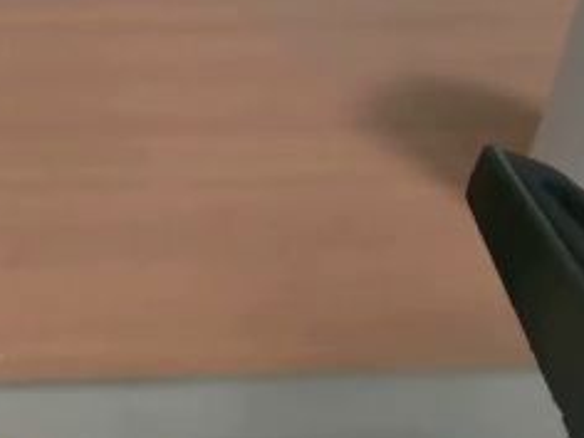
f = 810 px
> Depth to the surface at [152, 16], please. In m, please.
The camera sees the surface at [152, 16] at a depth of 0.81m.
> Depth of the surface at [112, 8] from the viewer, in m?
Along the camera's viewing axis, the surface at [112, 8] is 0.82m out.
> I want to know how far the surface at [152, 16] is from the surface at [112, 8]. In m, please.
The surface at [112, 8] lies at a distance from the surface at [152, 16] of about 0.05m.
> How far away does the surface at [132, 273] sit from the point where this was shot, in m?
The distance between the camera and the surface at [132, 273] comes out to 0.47m.
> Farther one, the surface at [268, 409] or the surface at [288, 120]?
Out of the surface at [268, 409] and the surface at [288, 120], the one further from the camera is the surface at [288, 120].
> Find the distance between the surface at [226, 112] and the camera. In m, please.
The distance between the lens and the surface at [226, 112] is 0.65m.
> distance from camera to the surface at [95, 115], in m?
The surface at [95, 115] has a depth from the camera of 0.63m.
